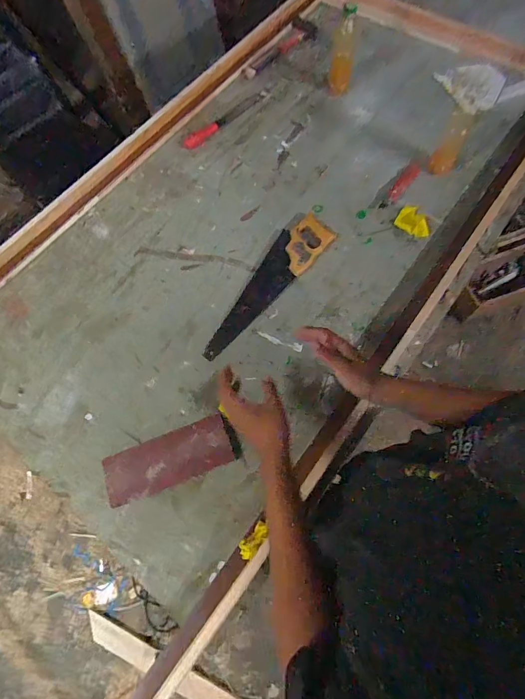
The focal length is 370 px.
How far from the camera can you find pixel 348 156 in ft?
3.240

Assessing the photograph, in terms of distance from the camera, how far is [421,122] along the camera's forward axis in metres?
0.966

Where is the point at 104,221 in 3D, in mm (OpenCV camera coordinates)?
(-395, -321, 922)

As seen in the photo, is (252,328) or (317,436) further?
(252,328)

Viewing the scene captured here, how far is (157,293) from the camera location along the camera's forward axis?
847 mm

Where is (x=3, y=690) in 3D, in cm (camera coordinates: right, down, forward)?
(-90.8, 119.7, 129.5)

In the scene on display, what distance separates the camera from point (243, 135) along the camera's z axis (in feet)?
3.356

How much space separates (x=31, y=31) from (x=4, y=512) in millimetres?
2189

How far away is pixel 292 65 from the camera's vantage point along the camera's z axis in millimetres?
1174

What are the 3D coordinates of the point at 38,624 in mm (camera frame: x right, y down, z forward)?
(-808, 995, 1334)

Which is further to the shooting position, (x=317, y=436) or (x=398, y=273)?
(x=398, y=273)

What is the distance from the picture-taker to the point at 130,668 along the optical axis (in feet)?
4.334

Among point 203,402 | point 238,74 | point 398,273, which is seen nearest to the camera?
point 203,402

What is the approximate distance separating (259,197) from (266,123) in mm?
246

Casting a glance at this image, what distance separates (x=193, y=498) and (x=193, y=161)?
33.61 inches

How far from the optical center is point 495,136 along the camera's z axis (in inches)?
35.93

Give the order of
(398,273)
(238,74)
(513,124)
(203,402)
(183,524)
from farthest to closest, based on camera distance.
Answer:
(238,74)
(513,124)
(398,273)
(203,402)
(183,524)

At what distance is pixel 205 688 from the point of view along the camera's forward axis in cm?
125.8

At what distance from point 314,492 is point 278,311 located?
37.6 centimetres

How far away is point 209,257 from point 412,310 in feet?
1.562

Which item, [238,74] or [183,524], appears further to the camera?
[238,74]

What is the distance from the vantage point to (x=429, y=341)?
0.756m

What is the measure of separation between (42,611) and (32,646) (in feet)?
0.356
